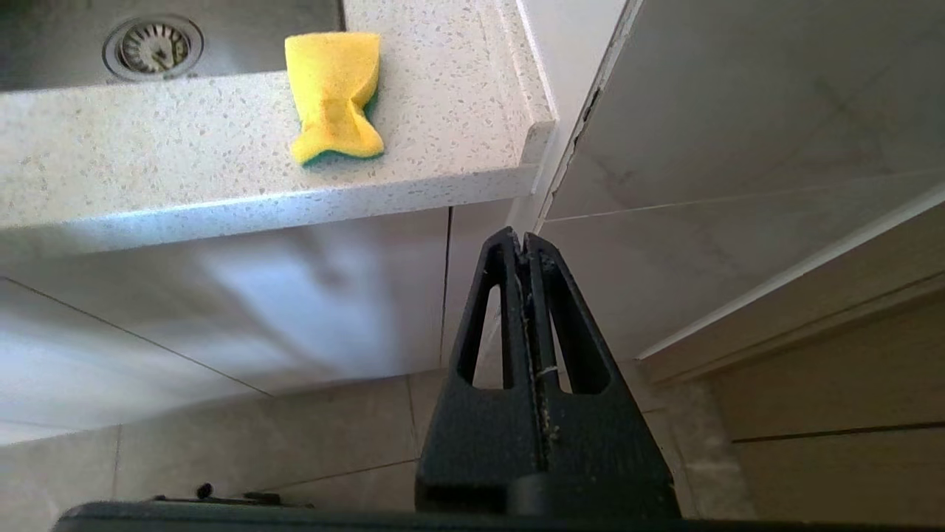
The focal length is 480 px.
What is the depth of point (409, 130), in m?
0.297
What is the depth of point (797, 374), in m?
0.816
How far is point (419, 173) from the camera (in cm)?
28.4
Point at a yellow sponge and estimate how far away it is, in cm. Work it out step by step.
Location: (333, 60)
Opposite edges: (294, 99), (373, 94)
Span in pixels = √((373 − 294)² + (99 − 94)²) = 79 px
Physical span ≈ 4.7 cm
Distance from the camera = focal length × physical span / span in pixels = 480 × 4.7 / 79 = 28.6 cm
